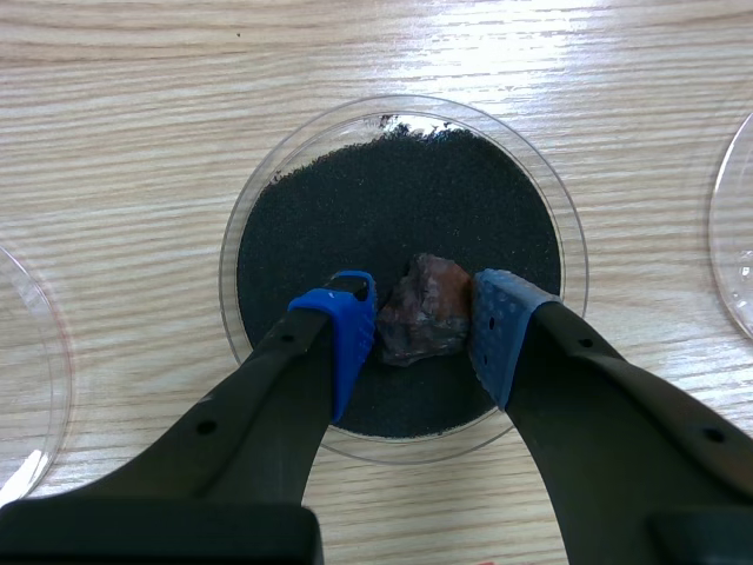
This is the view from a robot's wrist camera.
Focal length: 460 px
Prompt: The mineral near <422, 324> — how wide is it in reality? Use m. Return JSON.
Response: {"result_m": 0.027}

Prompt: Give me the direct distance from the mineral near <422, 324> to the iron filings near <388, 212>. Use m. Return JSON.
Response: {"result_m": 0.035}

Prompt: Depth to the iron filings near <388, 212>, please. Use m. Return JSON.
Response: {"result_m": 0.122}

